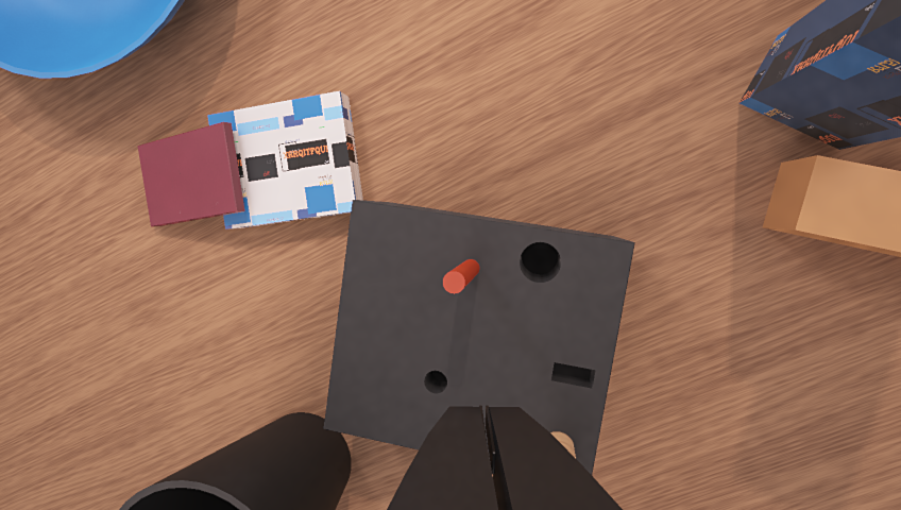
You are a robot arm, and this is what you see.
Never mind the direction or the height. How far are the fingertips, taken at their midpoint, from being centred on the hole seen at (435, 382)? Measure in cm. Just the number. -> 4.2
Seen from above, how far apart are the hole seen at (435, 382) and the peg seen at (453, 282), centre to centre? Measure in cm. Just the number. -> 5.4
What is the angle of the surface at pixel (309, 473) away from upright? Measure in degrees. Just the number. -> 7
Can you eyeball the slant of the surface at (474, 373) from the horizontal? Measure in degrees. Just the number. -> 0
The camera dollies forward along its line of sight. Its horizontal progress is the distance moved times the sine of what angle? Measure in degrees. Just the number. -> 10
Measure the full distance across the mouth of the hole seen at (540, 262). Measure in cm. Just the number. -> 1.8
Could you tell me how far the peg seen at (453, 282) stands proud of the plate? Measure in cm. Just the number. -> 4.7
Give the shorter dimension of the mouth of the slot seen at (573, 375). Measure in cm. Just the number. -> 0.8
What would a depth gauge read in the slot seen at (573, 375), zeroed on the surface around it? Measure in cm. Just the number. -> 1.2
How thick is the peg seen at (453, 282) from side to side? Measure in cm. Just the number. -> 0.8
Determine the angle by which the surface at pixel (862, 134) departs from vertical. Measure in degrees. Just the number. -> 0
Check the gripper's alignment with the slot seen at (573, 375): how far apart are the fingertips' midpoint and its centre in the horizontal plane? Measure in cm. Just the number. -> 3.6
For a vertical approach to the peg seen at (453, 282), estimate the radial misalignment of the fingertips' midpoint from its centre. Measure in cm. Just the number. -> 2.9
